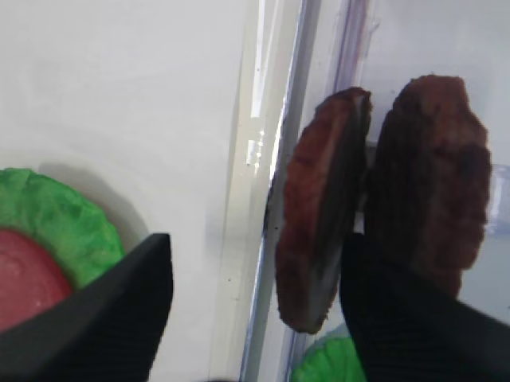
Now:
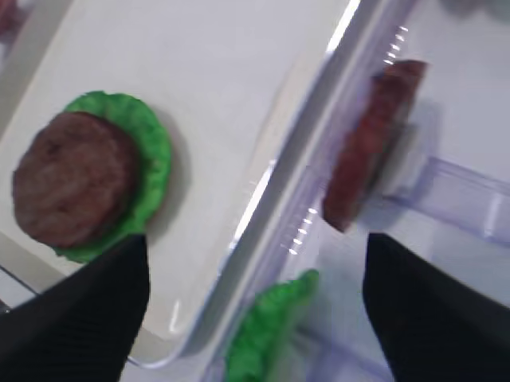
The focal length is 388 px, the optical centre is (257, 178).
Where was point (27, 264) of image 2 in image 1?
out of view
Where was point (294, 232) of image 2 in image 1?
hidden
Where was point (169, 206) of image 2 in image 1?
hidden
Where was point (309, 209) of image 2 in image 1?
hidden
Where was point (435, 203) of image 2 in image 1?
hidden
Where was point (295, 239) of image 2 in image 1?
hidden
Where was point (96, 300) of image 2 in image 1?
on the gripper
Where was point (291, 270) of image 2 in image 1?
hidden
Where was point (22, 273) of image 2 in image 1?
out of view
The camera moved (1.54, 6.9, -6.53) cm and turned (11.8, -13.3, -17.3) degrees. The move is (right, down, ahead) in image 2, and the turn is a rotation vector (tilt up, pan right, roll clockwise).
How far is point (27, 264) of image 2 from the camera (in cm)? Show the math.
Match in image 1: out of view, so can't triangulate
Depth by eye ≈ 30.2 cm
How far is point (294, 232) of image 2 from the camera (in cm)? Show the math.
Match in image 1: hidden, so can't triangulate
Depth by eye ≈ 25.0 cm
